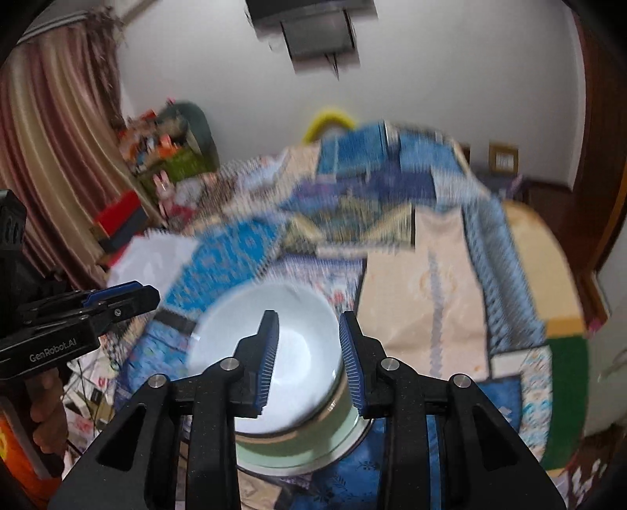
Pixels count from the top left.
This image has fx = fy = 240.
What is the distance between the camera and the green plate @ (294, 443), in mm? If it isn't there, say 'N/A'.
It's 177 mm away.
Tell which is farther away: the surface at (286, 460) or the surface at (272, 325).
Probably the surface at (286, 460).
